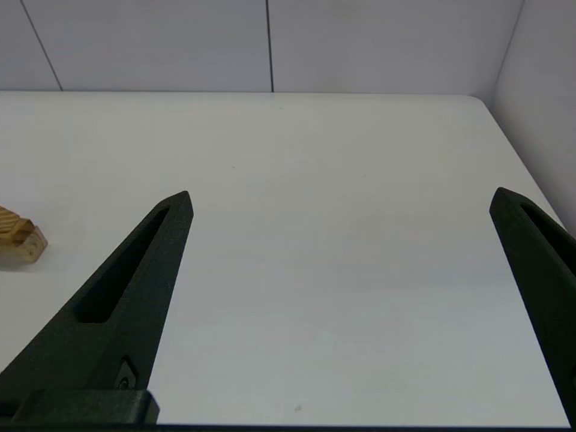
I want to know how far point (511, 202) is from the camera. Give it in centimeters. 11.0 centimeters.
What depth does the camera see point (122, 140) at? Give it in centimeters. 64.5 centimeters.
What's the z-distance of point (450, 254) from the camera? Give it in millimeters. 431 millimeters.
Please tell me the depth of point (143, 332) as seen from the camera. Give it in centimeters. 8.8 centimeters.
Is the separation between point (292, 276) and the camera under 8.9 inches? Nope.
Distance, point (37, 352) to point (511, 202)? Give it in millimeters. 121 millimeters.
